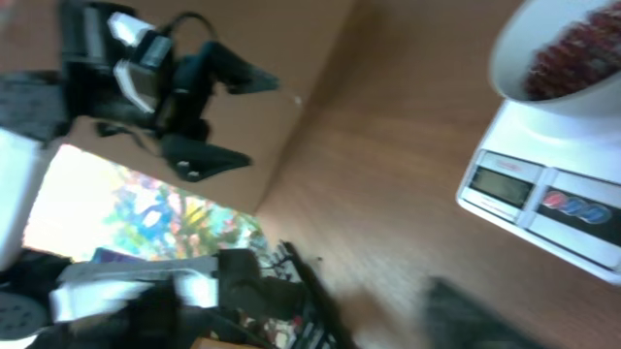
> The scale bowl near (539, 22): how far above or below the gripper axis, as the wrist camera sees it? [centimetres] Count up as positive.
7.8
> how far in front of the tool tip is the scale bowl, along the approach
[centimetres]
22.2
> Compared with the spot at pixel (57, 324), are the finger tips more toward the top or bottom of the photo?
top
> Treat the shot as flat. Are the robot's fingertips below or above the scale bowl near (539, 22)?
below
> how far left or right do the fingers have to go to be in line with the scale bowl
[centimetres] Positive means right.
19.4
